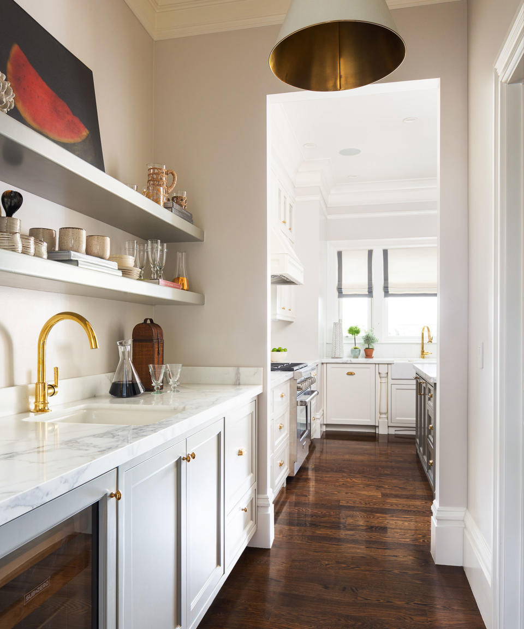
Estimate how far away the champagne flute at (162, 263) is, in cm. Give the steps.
Opposite edges: (164, 243), (160, 278)
True size ≈ 17.6 cm
Apparent size = √((164 − 160)² + (278 − 243)²) = 35 px
Focal length ≈ 490 px
Distance = focal length × true size ÷ apparent size = 490 × 17.6 ÷ 35 = 246.4 cm
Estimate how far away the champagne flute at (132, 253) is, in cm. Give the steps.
Opposite edges: (133, 239), (133, 266)
True size ≈ 12.2 cm
Apparent size = 266 − 239 = 27 px
Distance = focal length × true size ÷ apparent size = 490 × 12.2 ÷ 27 = 221.4 cm
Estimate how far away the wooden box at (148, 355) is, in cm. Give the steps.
Opposite edges: (147, 318), (147, 391)
True size ≈ 37.0 cm
Apparent size = 391 − 318 = 73 px
Distance = focal length × true size ÷ apparent size = 490 × 37.0 ÷ 73 = 248.4 cm
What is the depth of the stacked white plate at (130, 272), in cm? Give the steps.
Opposite edges: (118, 269), (140, 269)
True size ≈ 9.1 cm
Apparent size = 140 − 118 = 22 px
Distance = focal length × true size ÷ apparent size = 490 × 9.1 ÷ 22 = 202.7 cm
